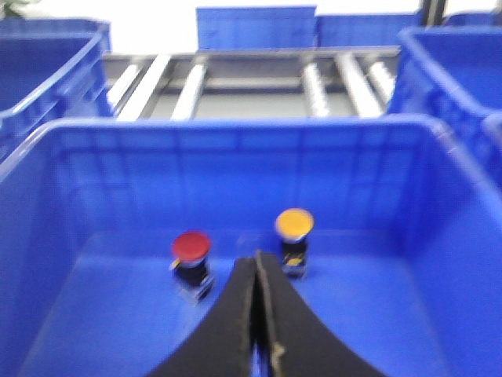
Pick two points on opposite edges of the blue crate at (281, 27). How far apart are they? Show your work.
Real span ≈ 36.2 cm
Opposite edges: (198, 28), (314, 27)
Apparent span = sqrt((314 - 198)^2 + (28 - 27)^2) = 116 px
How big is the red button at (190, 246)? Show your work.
Real span ≈ 3.6 cm
Opposite edges: (172, 246), (209, 246)
Apparent span = 209 - 172 = 37 px
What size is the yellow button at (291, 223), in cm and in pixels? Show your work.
Real span ≈ 3.9 cm
Opposite edges: (275, 223), (313, 223)
Apparent span = 313 - 275 = 38 px
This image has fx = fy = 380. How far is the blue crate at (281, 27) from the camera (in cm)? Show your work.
Distance = focal length * real span / apparent span = 380 * 36.2 / 116 = 118.6 cm
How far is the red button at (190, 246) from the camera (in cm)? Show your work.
Distance = focal length * real span / apparent span = 380 * 3.6 / 37 = 37.0 cm
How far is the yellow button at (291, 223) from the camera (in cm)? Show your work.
Distance = focal length * real span / apparent span = 380 * 3.9 / 38 = 39.0 cm
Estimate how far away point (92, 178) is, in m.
0.444
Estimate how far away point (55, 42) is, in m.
0.658
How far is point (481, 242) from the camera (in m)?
0.304
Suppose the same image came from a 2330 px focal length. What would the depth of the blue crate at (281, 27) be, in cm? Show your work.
Distance = focal length * real span / apparent span = 2330 * 36.2 / 116 = 727.1 cm
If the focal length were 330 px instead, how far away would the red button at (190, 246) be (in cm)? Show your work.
Distance = focal length * real span / apparent span = 330 * 3.6 / 37 = 32.1 cm
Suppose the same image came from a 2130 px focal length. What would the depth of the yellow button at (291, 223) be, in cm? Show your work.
Distance = focal length * real span / apparent span = 2130 * 3.9 / 38 = 218.6 cm
